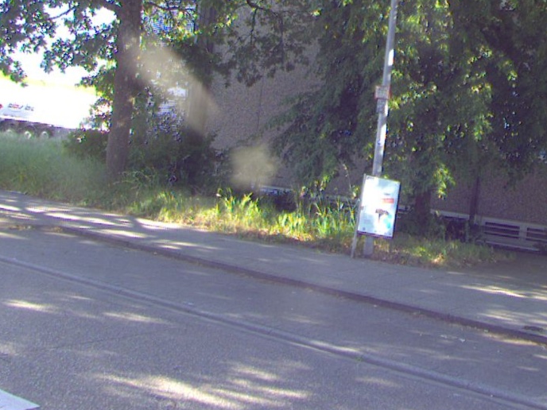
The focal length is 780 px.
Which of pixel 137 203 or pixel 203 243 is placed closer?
pixel 203 243

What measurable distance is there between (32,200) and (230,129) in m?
10.6

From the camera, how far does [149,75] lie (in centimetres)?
2291

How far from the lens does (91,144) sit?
788 inches

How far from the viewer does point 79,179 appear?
53.6ft

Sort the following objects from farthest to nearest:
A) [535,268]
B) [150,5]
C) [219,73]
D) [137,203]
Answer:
[219,73], [150,5], [137,203], [535,268]

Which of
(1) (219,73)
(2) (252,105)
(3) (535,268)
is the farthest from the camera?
(2) (252,105)

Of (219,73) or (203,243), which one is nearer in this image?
(203,243)

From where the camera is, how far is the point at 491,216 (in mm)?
20216

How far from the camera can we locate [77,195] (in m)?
16.2

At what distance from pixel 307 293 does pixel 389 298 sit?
971mm

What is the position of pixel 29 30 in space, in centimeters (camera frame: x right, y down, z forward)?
(-592, -412, 1973)

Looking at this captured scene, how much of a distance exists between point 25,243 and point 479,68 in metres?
8.24

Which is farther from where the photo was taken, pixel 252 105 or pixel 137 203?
pixel 252 105

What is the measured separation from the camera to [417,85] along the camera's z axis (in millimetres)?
13958

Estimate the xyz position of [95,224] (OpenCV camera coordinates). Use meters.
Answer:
(-2.81, 0.30, 12.89)

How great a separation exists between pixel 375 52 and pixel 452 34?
1549mm

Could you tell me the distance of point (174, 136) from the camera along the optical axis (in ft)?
59.6

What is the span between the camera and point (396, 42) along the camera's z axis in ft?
43.2

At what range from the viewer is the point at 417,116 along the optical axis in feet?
45.8

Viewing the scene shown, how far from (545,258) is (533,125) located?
130 inches

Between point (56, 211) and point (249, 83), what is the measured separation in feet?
32.0

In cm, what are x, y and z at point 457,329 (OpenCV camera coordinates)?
(196, 127, 822)
